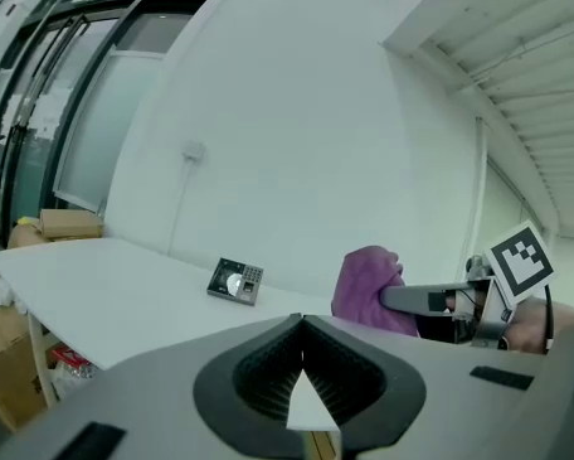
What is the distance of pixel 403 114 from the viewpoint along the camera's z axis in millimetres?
985

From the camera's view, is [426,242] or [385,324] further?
[426,242]

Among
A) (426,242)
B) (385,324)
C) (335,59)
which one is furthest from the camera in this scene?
(426,242)

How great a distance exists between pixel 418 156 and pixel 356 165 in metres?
0.496

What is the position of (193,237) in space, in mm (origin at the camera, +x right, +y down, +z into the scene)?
(-445, 36, 859)

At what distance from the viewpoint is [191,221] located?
85.2cm

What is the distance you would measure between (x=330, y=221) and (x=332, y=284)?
0.341 m

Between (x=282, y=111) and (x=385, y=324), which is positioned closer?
(x=385, y=324)

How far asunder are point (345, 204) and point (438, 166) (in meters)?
0.822

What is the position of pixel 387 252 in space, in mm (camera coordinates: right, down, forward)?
(133, 31, 232)

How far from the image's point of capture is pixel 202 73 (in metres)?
0.787

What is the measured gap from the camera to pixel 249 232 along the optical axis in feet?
2.935

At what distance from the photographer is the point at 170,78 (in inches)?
29.90

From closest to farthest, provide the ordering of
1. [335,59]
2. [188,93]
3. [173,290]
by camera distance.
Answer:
1. [173,290]
2. [188,93]
3. [335,59]

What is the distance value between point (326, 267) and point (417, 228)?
66.4 cm

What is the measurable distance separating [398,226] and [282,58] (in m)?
1.178

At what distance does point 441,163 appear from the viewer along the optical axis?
3.511ft

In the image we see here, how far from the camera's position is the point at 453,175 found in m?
1.103

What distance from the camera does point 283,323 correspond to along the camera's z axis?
98 millimetres

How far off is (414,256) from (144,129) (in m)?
1.708

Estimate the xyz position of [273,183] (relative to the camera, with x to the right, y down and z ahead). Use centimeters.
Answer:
(-6.4, -22.3, 89.4)

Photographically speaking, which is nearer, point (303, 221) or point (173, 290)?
point (173, 290)

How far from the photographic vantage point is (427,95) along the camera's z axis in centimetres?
101.4
